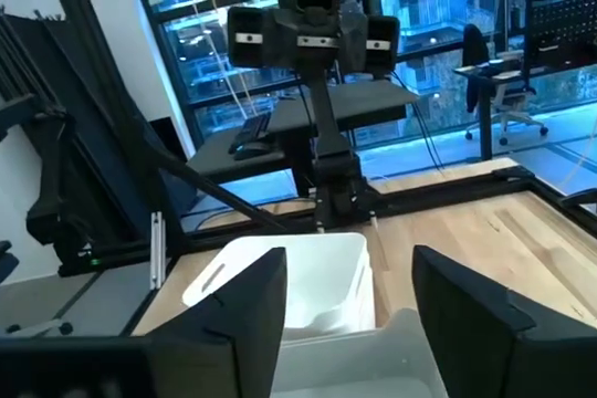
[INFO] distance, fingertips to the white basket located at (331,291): 0.385 metres.
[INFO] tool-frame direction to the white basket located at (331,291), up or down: Down.
